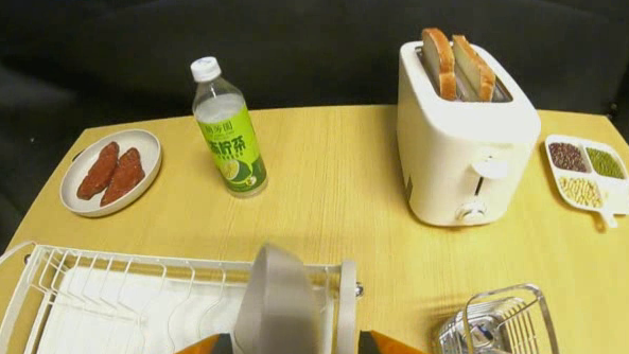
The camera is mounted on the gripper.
Can you see whether the dish rack seen at (84, 313) or the surface at (99, 99) is farther from the camera?
Answer:
My answer is the surface at (99, 99).
depth of the basket seen at (498, 335)
Round it.
Answer:
Its depth is about 28cm.
dist the basket seen at (498, 335) to the surface at (405, 284)? Round it.
Answer:
Just about 12cm.
Determine whether the surface at (513, 174) is located at a distance greater than 15cm from the camera.
Answer:
yep
how far away is the surface at (523, 157) from the camera in this shot
Round it.
Answer:
I'd say 30cm.
Work out how far the surface at (450, 47) is from the camera's viewpoint. Round it.
Answer:
It's roughly 31cm from the lens.
